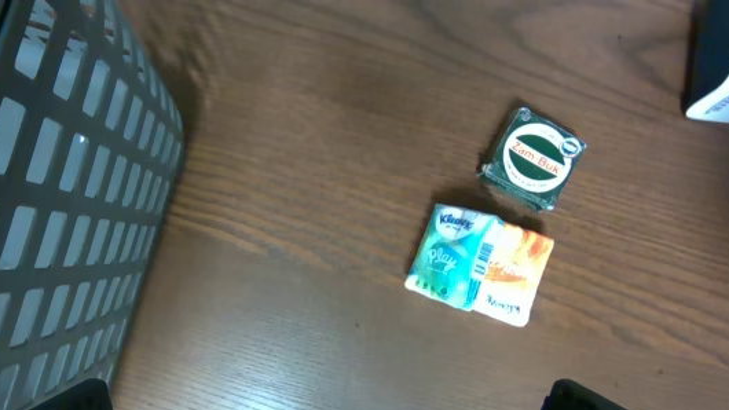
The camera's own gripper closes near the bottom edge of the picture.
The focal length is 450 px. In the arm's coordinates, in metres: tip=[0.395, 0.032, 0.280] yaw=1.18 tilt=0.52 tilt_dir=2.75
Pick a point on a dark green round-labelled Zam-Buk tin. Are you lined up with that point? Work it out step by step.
Dark green round-labelled Zam-Buk tin: pixel (538, 150)
Spot straight below the gripper: (323, 310)
Error right in the image ≈ 0.173 m
Error up in the image ≈ 0.132 m
Image right, in the arm's axes = (cos(yaw), sin(yaw)) = (cos(1.18), sin(1.18)) = (0.381, 0.925)
Image up, in the arm's axes = (-sin(yaw), cos(yaw)) = (-0.925, 0.381)
Move = error right × image right + error up × image up = 0.173 × (0.381, 0.925) + 0.132 × (-0.925, 0.381) = (-0.056, 0.210) m
New position = tip + move = (0.395, 0.032) + (-0.056, 0.210) = (0.339, 0.242) m
Distance to move = √((-0.056)² + 0.210²) = 0.217 m
Lined up (within 0.02 m)? 0.217 ≥ 0.02, so no
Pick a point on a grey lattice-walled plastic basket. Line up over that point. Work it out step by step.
Grey lattice-walled plastic basket: pixel (32, 128)
Spot straight below the gripper: (323, 310)
Error right in the image ≈ -0.112 m
Error up in the image ≈ 0.083 m
Image right, in the arm's axes = (cos(yaw), sin(yaw)) = (cos(1.18), sin(1.18)) = (0.381, 0.925)
Image up, in the arm's axes = (-sin(yaw), cos(yaw)) = (-0.925, 0.381)
Move = error right × image right + error up × image up = -0.112 × (0.381, 0.925) + 0.083 × (-0.925, 0.381) = (-0.119, -0.072) m
New position = tip + move = (0.395, 0.032) + (-0.119, -0.072) = (0.276, -0.040) m
Distance to move = √((-0.119)² + (-0.072)²) = 0.139 m
Lined up before moving (within 0.02 m)? 0.139 ≥ 0.02, so no
